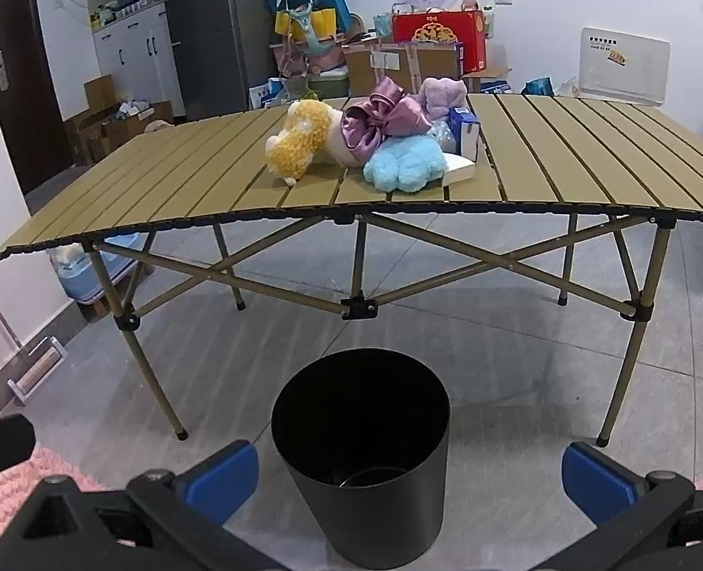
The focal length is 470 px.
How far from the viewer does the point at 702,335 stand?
2.957ft

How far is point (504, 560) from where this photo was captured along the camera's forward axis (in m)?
0.594

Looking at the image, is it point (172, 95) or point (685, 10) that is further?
point (172, 95)

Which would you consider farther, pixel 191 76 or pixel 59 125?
pixel 59 125

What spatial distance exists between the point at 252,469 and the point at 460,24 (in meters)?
2.048

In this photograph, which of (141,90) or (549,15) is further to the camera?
(141,90)

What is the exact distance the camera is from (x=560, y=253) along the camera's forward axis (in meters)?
1.254

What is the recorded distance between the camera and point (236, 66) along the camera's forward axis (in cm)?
228.4

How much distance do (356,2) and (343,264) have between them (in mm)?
1767

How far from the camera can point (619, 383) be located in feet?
2.104

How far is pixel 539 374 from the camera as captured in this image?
35.17 inches

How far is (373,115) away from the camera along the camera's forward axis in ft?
1.715

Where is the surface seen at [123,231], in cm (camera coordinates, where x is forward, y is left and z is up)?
(55.4, 29.7, 7.5)

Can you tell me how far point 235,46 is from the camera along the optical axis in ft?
7.267

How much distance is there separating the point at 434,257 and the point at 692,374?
29.77 inches

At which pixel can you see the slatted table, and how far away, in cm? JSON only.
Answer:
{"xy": [599, 165], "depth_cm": 52.2}

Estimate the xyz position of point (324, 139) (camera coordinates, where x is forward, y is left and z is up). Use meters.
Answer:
(0.543, 0.035, 0.175)

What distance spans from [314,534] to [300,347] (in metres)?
0.470
